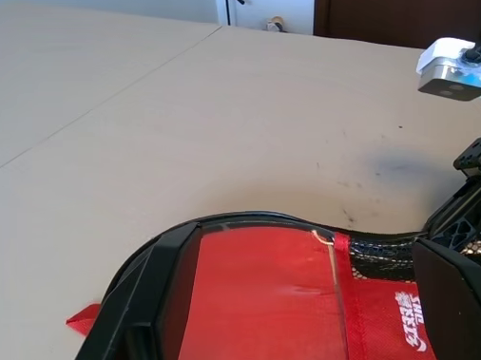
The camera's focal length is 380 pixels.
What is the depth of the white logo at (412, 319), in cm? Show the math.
Physical size ≈ 3.6 cm
Endpoints: (406, 293), (419, 350)
Size in the image = √((419 − 406)² + (350 − 293)²) = 58 px
Depth = focal length × physical size / size in the image = 380 × 3.6 / 58 = 23.6 cm
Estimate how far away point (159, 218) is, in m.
0.315
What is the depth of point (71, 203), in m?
0.332
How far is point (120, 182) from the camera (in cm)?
35.2
